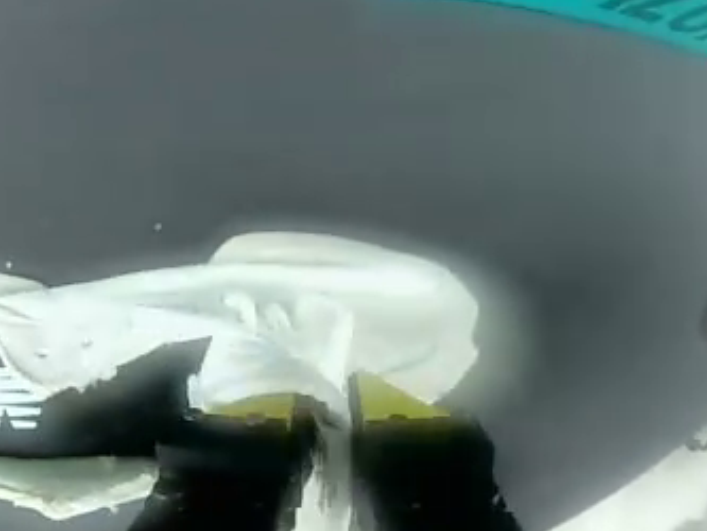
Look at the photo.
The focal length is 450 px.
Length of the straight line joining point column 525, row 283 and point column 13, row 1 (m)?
0.346
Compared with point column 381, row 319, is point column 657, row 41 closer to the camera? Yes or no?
no
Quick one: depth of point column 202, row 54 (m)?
0.198
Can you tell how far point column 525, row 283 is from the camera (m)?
0.259
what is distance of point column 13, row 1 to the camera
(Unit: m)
0.163
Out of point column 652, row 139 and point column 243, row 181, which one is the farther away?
point column 652, row 139
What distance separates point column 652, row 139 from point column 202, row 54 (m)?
0.323
